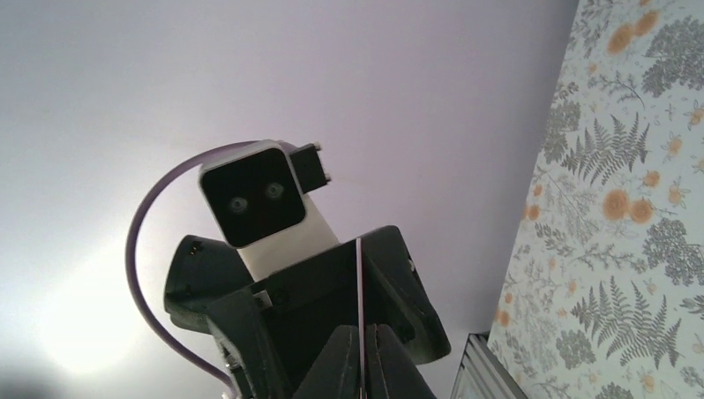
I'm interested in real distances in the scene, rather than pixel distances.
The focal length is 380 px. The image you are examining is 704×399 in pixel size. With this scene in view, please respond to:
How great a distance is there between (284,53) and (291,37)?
28mm

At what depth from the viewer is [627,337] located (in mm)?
430

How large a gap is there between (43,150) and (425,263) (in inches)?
27.76

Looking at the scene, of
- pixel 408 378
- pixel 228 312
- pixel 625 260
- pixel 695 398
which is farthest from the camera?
pixel 625 260

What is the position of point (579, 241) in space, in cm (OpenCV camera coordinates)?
(32.9, 6.1, 53.5)

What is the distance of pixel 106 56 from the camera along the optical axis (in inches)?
24.25

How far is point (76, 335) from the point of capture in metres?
0.719

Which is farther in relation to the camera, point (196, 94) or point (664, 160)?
point (196, 94)

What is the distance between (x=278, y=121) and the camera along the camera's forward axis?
66.9 cm

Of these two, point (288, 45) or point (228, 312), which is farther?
point (288, 45)

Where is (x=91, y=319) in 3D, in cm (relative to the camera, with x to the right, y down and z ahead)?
(-49.2, 22.6, 71.4)

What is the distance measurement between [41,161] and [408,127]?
630mm

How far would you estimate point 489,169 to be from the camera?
0.725 meters

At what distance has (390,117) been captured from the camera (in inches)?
27.04

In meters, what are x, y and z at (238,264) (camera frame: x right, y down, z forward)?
(-0.077, 0.044, 0.259)

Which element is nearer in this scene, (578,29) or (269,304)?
(269,304)

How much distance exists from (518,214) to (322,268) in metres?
0.670

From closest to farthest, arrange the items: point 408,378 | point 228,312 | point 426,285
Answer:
1. point 408,378
2. point 228,312
3. point 426,285

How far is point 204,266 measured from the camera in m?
0.253

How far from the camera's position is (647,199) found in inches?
17.25

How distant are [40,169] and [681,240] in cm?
91.7

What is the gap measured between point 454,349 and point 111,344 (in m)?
0.695

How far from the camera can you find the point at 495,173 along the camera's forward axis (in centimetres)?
72.7
